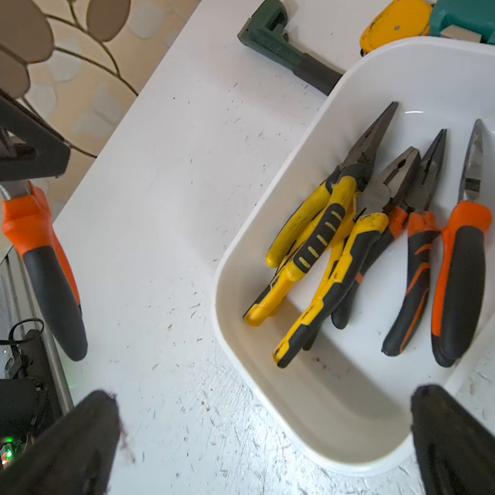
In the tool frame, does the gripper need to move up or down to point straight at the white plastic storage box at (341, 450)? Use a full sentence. To aim directly at the white plastic storage box at (341, 450), the end effector must shift, in its own frame, down.
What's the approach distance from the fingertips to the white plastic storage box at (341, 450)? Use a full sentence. The forward distance from the fingertips along the tool axis to the white plastic storage box at (341, 450) is 52 mm.
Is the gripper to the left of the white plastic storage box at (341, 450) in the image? yes
